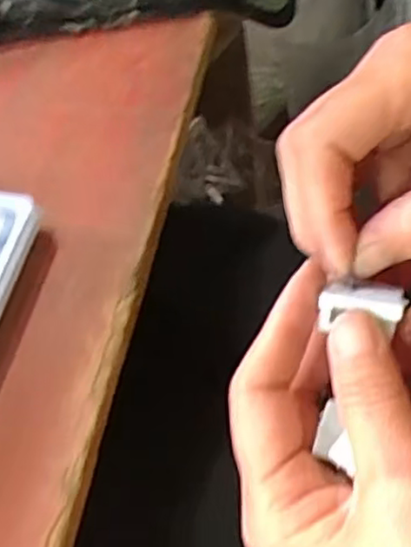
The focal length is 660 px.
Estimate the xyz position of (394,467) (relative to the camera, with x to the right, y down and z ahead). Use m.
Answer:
(0.050, 0.051, 0.171)

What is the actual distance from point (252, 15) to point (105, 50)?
0.080 m

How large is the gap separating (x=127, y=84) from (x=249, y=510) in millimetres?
201

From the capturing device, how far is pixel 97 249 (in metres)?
0.267

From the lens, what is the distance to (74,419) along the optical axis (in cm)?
23.7

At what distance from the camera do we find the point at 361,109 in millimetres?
194

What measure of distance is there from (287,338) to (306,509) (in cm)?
5.1

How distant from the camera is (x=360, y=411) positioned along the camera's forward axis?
188mm

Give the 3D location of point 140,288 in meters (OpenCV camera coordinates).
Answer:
(-0.024, 0.006, 0.260)

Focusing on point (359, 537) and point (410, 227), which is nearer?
point (359, 537)

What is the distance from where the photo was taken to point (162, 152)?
28.9 centimetres

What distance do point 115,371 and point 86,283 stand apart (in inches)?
1.46

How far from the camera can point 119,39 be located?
1.058 feet

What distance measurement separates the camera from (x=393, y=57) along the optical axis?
0.193m

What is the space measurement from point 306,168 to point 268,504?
0.100 m

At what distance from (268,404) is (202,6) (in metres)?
0.211

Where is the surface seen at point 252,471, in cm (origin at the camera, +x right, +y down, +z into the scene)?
(1.4, 5.8, 19.7)

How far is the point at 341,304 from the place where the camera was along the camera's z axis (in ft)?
0.679

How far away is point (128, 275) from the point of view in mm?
260
